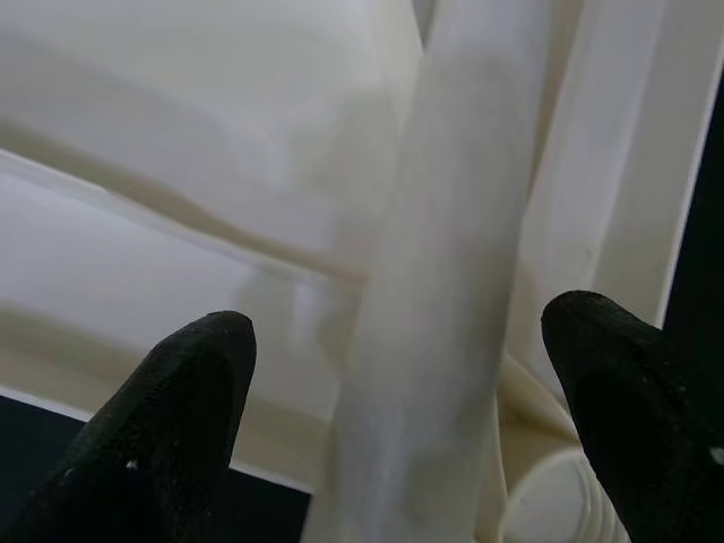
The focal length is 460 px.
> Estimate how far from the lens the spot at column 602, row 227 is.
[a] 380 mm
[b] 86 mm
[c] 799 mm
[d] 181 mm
[d]
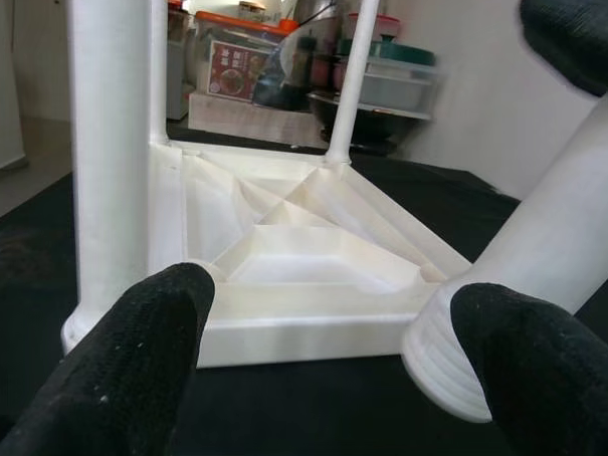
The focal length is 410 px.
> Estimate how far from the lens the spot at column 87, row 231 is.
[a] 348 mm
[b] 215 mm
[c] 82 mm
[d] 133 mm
[b]
